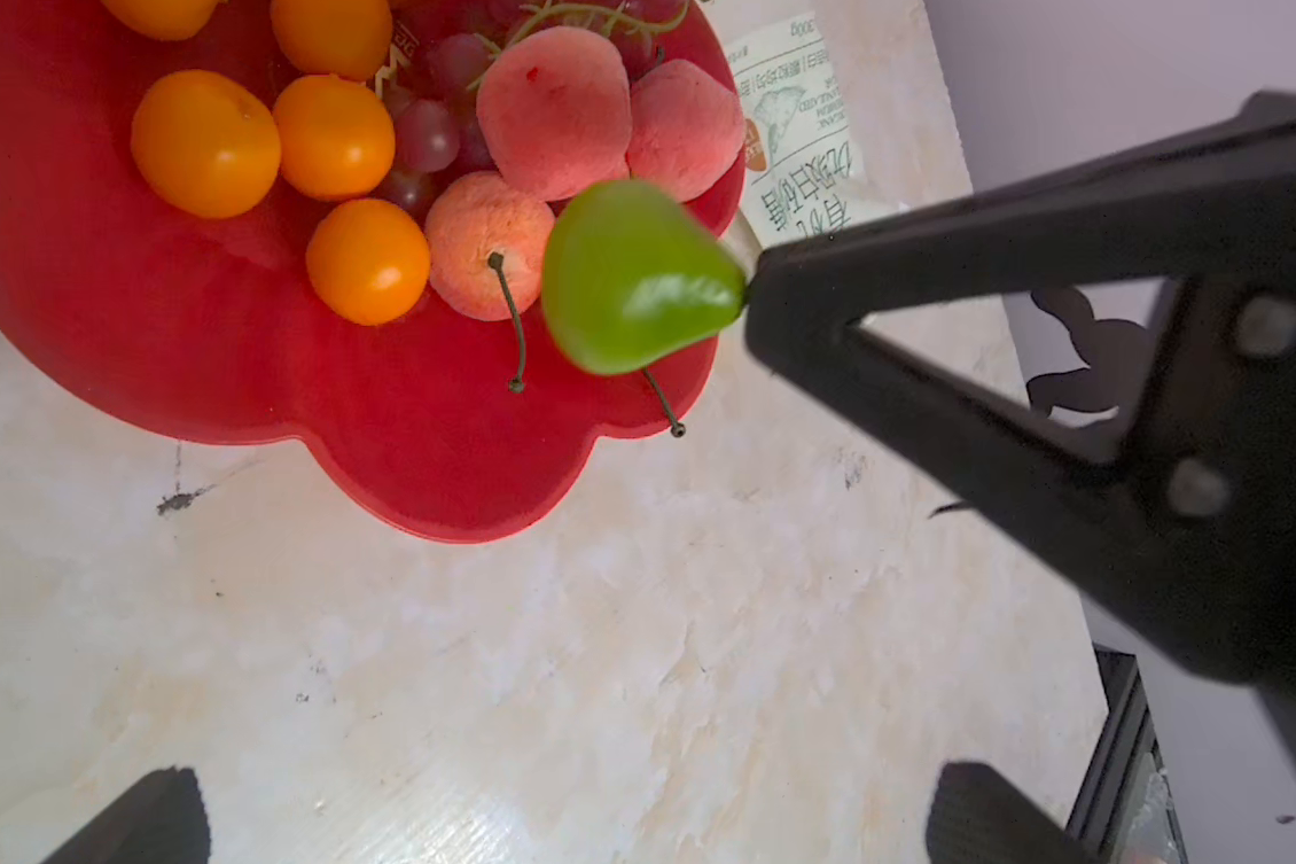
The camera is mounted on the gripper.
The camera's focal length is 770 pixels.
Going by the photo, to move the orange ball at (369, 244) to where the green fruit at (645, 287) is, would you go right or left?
Right

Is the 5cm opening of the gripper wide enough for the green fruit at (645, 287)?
Yes

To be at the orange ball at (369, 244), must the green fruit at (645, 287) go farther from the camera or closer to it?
Farther

